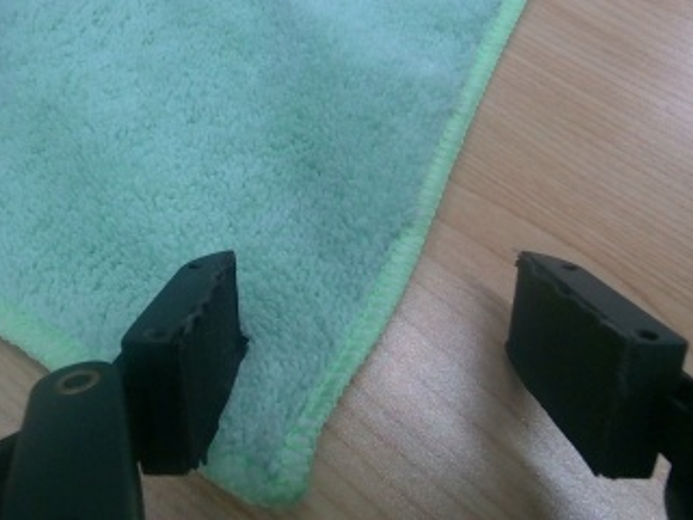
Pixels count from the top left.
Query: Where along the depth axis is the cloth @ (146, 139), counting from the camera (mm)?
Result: 129 mm.
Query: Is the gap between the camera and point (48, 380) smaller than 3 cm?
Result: No.
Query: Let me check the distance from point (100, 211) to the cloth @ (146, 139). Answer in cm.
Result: 3.2 cm.
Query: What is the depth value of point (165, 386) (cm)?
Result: 6.4 cm.
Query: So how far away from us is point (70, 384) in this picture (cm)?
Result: 6.2 cm.
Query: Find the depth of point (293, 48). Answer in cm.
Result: 14.2 cm.
